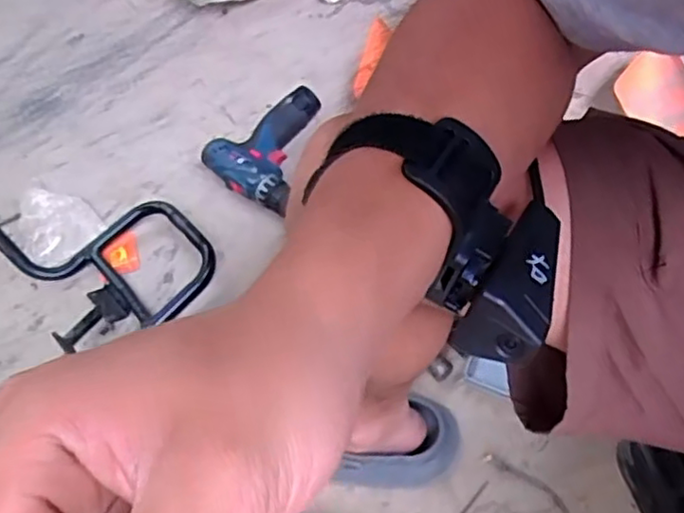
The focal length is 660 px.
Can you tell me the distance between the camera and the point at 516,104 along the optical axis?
260mm

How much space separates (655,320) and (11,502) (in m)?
0.296

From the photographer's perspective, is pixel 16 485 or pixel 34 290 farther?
pixel 34 290

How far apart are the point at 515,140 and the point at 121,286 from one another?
679mm

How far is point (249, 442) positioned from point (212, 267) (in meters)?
0.704

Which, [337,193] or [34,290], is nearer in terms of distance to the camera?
[337,193]

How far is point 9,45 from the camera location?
1174 millimetres

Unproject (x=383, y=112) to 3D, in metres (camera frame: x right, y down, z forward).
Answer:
(0.016, -0.053, 0.241)

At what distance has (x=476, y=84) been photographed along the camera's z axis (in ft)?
0.804

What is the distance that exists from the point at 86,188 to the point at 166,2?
0.432 meters

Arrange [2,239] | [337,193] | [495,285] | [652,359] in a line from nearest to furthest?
[337,193]
[495,285]
[652,359]
[2,239]

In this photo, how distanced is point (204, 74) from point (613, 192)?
0.861 m

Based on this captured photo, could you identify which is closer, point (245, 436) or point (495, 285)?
point (245, 436)

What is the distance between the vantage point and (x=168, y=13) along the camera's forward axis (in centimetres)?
116.9

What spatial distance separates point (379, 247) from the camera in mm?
196

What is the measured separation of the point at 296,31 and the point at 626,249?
0.887 meters

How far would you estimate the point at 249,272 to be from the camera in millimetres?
871

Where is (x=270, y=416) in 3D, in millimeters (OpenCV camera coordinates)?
(-15, 34, 146)

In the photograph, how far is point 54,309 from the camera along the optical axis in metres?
0.855

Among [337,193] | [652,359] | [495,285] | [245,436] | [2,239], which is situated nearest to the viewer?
[245,436]

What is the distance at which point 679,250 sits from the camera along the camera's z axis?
12.27 inches

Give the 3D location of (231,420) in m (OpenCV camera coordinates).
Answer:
(-0.023, 0.034, 0.142)

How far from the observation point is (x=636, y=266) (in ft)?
1.058
